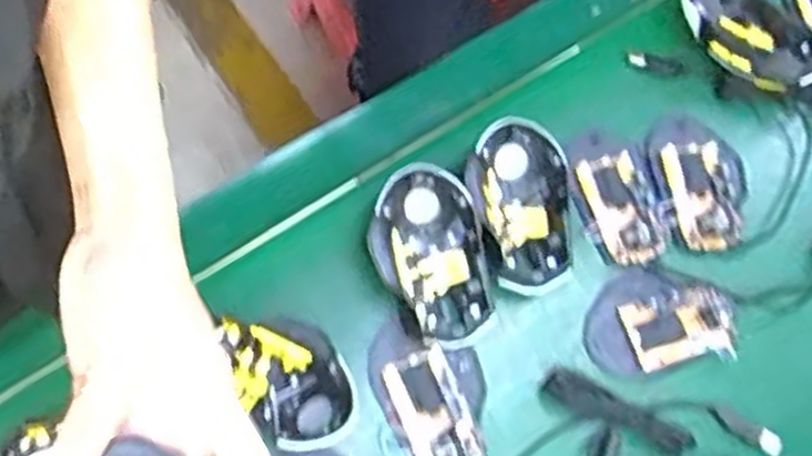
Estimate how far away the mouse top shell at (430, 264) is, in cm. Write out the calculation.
Edge pixels: (410, 164), (445, 343)
True span ≈ 12.8 cm
Apparent span = √((445 - 410)² + (343 - 164)²) = 182 px
Focal length ≈ 830 px
Distance = focal length × true span / apparent span = 830 × 12.8 / 182 = 58.4 cm
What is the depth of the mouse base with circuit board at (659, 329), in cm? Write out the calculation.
Edge pixels: (583, 325), (735, 325)
True span ≈ 10.8 cm
Apparent span = 735 - 583 = 152 px
Distance = focal length × true span / apparent span = 830 × 10.8 / 152 = 59.0 cm
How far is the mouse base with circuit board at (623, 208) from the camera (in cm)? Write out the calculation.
Edge pixels: (591, 133), (634, 266)
True span ≈ 10.5 cm
Apparent span = √((634 - 591)² + (266 - 133)²) = 140 px
Distance = focal length × true span / apparent span = 830 × 10.5 / 140 = 62.2 cm
